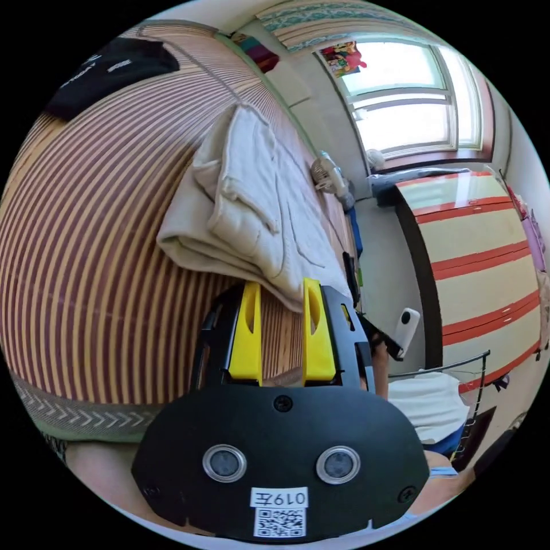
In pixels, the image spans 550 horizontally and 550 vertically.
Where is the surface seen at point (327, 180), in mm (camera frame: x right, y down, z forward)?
(309, -626, 875)

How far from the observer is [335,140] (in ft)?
4.206

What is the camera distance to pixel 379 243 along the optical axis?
1.798m

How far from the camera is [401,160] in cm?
138.8

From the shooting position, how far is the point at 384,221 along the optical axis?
1.801m

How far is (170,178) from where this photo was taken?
6.07 inches

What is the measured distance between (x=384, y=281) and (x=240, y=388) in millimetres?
2069

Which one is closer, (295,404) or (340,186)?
(295,404)

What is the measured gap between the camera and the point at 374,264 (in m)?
1.799

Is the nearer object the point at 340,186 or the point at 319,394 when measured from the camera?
the point at 319,394

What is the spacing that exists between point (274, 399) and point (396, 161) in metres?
2.634

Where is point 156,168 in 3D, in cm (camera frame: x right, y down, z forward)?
(-15.2, -13.8, 13.7)

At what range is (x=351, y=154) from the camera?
1.417 m

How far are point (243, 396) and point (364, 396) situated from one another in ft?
0.149

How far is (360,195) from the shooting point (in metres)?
1.995

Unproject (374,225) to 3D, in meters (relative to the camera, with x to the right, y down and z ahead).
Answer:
(1.296, -0.737, 1.881)

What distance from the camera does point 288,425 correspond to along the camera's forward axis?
40 mm

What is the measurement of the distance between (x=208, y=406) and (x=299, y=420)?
0.105 ft

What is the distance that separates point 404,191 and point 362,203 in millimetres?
836
